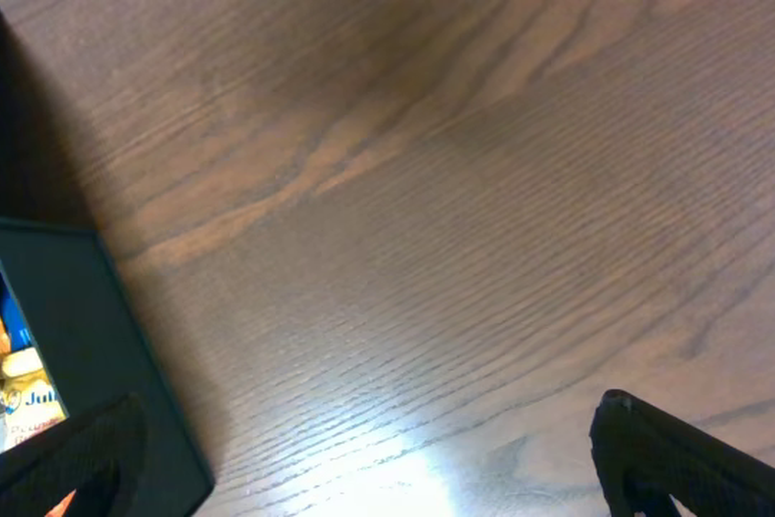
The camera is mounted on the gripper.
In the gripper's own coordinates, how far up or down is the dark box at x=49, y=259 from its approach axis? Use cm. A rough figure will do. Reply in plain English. Move 3 cm down.
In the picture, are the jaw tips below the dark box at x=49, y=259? Yes.
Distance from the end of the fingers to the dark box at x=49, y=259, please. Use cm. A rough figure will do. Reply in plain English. 23 cm away.
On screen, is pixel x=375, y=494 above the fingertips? No.
